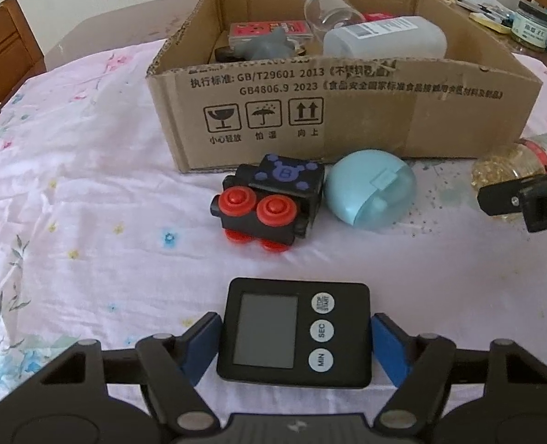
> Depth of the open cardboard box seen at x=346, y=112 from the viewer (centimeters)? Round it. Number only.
19
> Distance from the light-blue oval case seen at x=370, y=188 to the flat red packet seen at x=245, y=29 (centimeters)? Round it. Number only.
25
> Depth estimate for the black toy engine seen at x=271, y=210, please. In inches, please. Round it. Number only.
7
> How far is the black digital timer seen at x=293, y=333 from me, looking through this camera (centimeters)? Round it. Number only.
14
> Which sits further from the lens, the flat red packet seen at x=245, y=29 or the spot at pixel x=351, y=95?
flat red packet seen at x=245, y=29
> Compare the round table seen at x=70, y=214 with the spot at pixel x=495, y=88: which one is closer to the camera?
spot at pixel x=495, y=88
